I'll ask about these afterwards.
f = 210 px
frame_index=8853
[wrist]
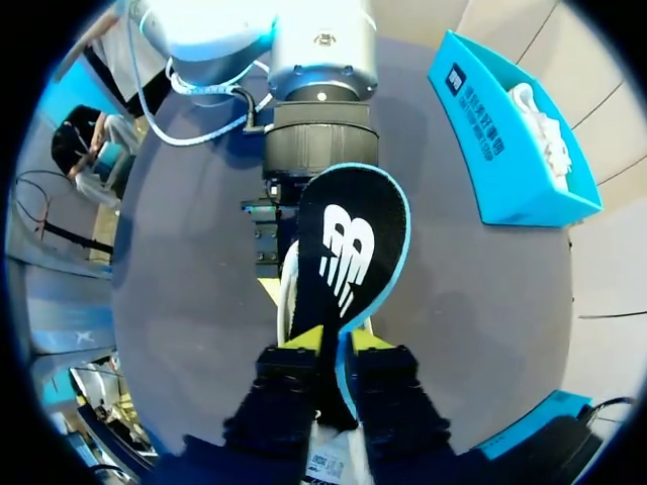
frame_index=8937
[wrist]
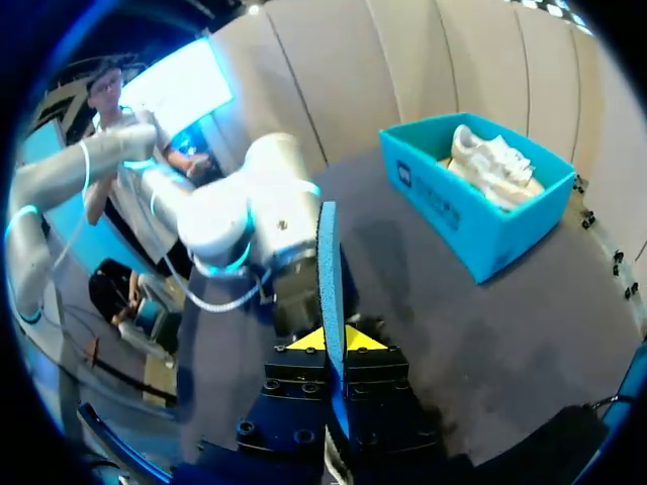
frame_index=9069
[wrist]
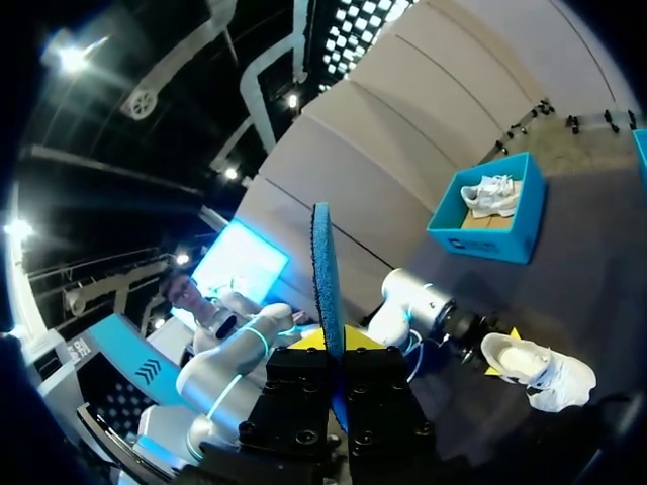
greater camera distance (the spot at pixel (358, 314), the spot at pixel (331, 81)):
spot at pixel (331, 81)
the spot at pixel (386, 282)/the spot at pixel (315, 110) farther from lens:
spot at pixel (315, 110)
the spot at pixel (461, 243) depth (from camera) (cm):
60.0
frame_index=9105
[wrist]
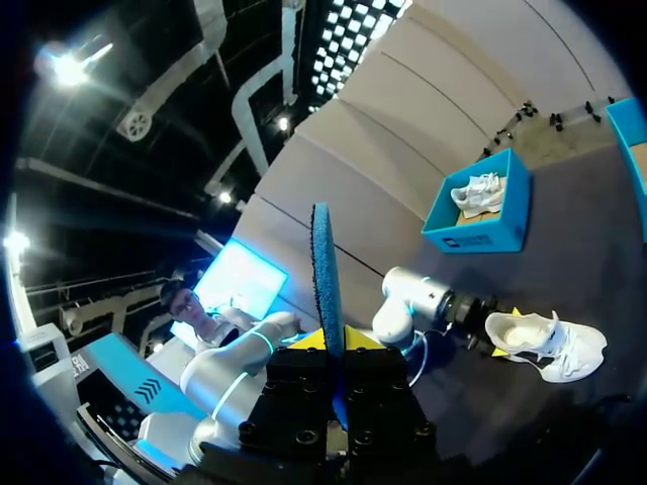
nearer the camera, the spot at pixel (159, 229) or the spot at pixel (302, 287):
spot at pixel (302, 287)
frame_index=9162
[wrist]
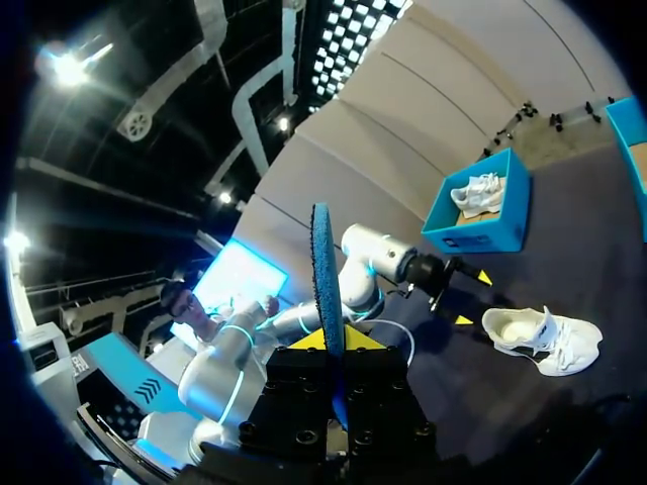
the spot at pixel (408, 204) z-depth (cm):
192.6
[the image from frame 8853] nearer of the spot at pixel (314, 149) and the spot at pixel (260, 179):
spot at pixel (314, 149)
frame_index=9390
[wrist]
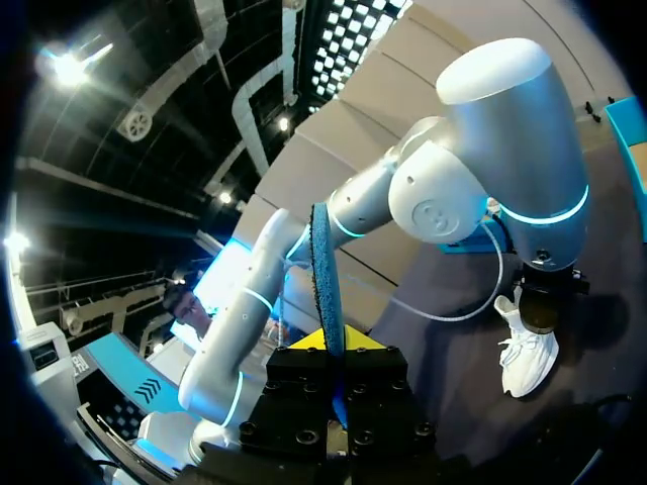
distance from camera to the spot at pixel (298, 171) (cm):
182.4
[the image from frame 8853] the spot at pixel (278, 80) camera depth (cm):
12.2
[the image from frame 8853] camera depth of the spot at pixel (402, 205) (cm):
9.9
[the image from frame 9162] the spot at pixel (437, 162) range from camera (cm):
213.5
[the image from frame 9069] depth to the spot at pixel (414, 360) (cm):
57.5
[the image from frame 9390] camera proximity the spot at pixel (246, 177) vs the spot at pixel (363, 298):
spot at pixel (363, 298)
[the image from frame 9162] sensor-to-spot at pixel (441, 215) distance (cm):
78.6
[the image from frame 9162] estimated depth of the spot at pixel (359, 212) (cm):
191.2
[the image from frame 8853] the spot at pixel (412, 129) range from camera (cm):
29.3
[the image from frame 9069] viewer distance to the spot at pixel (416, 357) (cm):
58.0
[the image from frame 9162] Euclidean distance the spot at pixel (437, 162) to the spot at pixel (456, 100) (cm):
83.5
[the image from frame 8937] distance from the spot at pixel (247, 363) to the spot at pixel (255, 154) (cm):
34.5
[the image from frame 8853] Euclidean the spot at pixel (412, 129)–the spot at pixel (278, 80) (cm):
24.8
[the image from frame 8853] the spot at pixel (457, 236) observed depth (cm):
26.2
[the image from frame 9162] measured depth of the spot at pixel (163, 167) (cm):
309.1
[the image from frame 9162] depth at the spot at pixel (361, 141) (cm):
190.7
